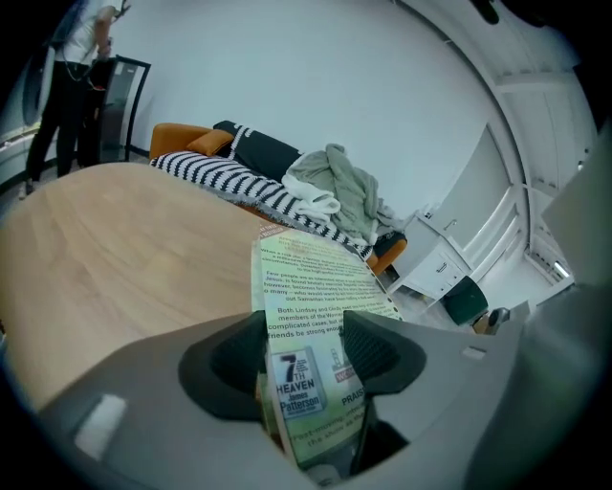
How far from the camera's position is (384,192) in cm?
124.7

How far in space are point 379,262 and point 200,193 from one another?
0.950m

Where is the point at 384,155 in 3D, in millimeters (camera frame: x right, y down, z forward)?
(703, -745, 1076)

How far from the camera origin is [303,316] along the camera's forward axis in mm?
98

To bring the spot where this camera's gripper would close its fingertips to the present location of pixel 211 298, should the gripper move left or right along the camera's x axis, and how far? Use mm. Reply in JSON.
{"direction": "left", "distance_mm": 131}

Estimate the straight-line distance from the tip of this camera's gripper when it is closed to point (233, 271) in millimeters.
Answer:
160

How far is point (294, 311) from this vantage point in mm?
98

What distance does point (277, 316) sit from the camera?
0.303 feet

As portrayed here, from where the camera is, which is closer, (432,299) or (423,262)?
(423,262)

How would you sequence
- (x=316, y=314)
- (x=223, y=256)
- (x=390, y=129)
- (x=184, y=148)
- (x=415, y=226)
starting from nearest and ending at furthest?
(x=316, y=314)
(x=223, y=256)
(x=184, y=148)
(x=390, y=129)
(x=415, y=226)

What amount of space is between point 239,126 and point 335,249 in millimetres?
1359

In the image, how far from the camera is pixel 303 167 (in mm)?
937

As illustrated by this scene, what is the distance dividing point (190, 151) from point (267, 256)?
1.089 meters

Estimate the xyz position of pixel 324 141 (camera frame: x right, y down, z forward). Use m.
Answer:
(0.161, -0.814, 1.053)

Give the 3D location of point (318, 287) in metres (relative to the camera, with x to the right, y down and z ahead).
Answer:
(0.011, 0.039, 0.115)

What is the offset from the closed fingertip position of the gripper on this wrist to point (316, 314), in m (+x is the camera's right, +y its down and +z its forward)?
(0.001, 0.003, -0.008)

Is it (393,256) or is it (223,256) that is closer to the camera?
(223,256)

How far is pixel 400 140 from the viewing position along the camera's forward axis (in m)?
0.991

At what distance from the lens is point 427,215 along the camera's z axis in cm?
126.0

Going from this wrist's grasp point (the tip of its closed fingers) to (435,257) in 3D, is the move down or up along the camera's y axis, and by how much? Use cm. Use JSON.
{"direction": "down", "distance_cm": 11.2}

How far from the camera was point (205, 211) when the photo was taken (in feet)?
0.924

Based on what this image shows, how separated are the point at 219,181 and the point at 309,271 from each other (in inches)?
29.14

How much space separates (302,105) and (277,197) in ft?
2.851

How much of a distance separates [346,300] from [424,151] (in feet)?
5.459

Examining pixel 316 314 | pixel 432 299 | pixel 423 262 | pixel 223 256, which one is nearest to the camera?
pixel 316 314

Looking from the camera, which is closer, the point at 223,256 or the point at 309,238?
the point at 309,238

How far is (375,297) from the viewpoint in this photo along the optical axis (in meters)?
0.132
